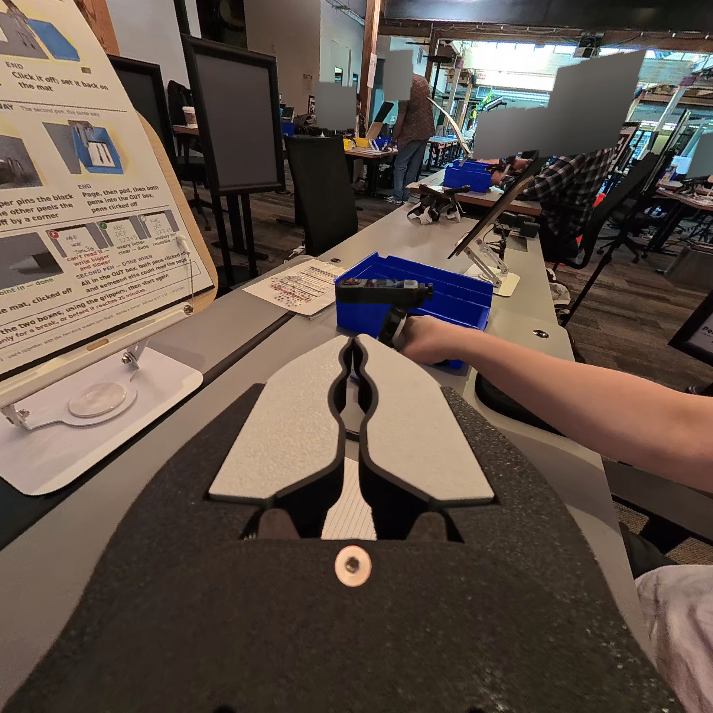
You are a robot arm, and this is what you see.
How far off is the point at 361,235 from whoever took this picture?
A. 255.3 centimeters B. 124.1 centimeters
B
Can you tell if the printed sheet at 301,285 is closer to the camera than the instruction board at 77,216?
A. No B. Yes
A
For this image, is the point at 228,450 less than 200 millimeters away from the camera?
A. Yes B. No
A
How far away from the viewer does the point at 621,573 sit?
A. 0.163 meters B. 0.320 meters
B
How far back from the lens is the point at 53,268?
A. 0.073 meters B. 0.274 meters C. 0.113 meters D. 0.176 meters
B
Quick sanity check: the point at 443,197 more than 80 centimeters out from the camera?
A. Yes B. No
A
